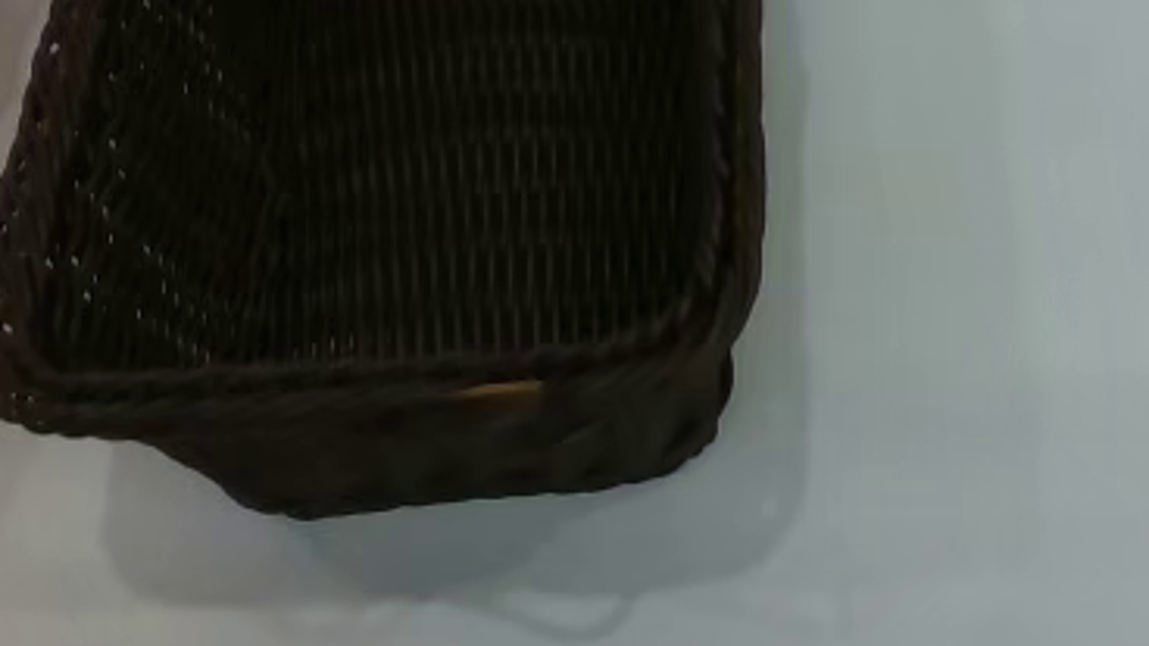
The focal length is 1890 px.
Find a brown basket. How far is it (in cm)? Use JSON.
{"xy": [376, 216], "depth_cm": 58.1}
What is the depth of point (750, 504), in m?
0.53
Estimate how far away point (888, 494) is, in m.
0.53
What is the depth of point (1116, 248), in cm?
56.9
